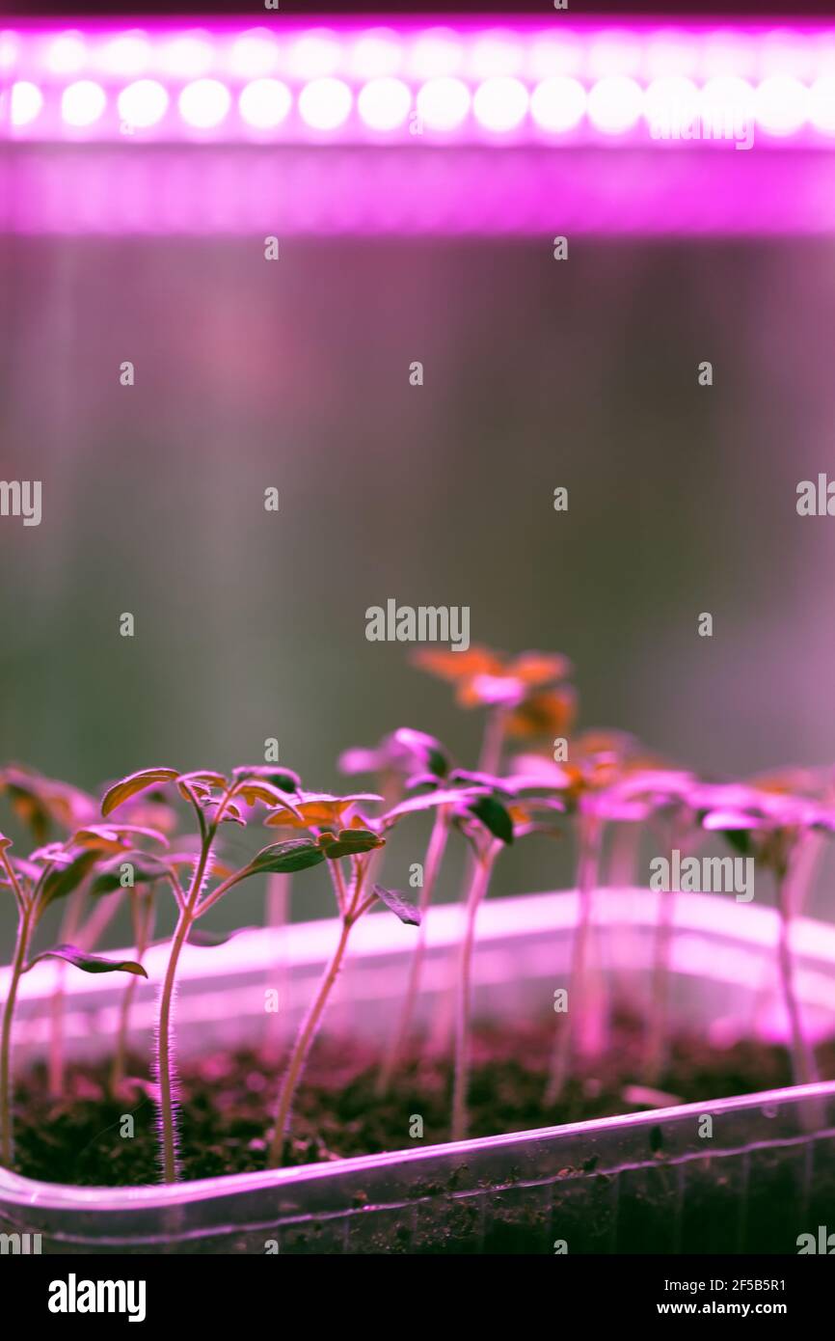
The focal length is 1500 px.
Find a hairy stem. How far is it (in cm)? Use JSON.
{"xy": [165, 1015], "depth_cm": 26.4}
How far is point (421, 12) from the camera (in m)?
0.304
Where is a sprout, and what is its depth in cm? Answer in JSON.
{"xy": [199, 897], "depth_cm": 26.4}
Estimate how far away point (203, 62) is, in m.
0.326
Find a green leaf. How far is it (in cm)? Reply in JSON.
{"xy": [90, 962], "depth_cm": 25.1}
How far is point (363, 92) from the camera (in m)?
0.333
